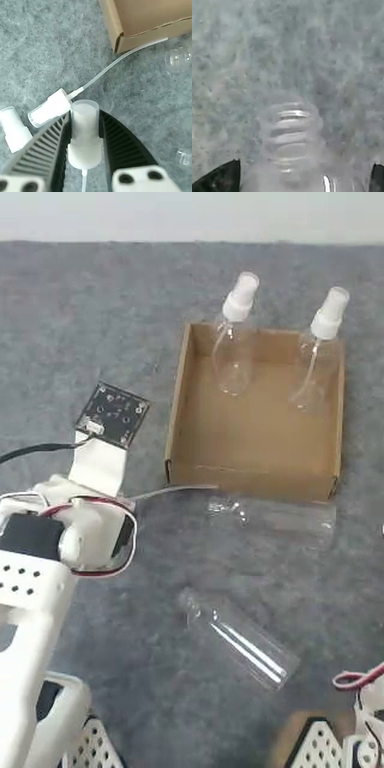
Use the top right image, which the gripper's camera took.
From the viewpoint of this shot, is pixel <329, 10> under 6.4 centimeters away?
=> No
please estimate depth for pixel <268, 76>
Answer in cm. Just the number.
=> 13.1
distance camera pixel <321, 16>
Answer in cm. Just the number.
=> 12.3
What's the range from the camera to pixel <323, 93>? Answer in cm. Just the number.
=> 13.3
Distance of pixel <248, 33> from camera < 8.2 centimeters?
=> No
